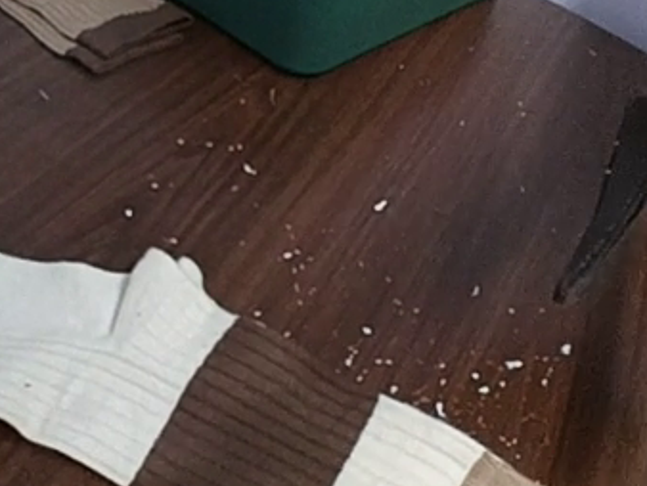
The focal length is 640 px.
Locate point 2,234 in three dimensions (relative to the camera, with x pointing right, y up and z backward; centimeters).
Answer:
(-14.2, 0.3, -26.0)

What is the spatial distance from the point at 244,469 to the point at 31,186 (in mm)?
166

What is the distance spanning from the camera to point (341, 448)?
232mm

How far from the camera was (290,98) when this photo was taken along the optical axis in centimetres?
36.6

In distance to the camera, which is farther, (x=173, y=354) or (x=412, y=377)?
(x=412, y=377)

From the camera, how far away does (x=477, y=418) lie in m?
0.259

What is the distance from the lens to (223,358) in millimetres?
242

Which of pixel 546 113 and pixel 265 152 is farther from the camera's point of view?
pixel 546 113

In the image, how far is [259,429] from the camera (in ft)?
0.761

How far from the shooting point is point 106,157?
30.3 centimetres

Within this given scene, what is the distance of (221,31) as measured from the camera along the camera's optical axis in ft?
1.300

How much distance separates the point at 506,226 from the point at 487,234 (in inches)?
0.60

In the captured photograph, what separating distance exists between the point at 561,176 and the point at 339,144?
142 mm

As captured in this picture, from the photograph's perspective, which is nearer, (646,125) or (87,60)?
(646,125)

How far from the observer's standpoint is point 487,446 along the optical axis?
0.251 m

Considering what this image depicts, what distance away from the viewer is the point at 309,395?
0.807ft

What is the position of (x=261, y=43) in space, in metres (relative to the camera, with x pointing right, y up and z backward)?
(-0.036, 0.120, -0.374)

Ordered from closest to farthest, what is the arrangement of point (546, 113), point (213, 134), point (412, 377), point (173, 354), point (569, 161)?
point (173, 354) < point (412, 377) < point (213, 134) < point (569, 161) < point (546, 113)

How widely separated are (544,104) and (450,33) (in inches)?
3.55

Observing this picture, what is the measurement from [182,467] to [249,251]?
10.6 cm

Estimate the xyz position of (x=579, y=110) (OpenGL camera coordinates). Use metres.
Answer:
(0.187, 0.094, -0.437)

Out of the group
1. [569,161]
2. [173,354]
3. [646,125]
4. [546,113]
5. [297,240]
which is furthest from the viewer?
[546,113]

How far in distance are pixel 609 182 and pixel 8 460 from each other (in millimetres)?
232
